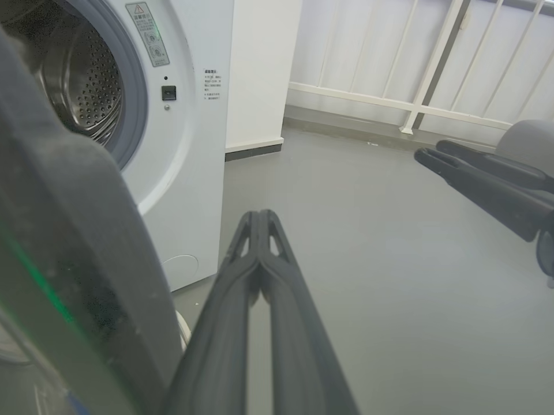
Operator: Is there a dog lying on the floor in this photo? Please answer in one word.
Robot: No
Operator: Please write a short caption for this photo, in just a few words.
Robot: Robot gripper beside a front-loading washer
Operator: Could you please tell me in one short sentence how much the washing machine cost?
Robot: I can't tell the washing machine's price from this photo.
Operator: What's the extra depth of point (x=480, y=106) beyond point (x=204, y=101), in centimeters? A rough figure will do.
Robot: 122 centimeters
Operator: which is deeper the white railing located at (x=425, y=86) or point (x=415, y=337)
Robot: the white railing located at (x=425, y=86)
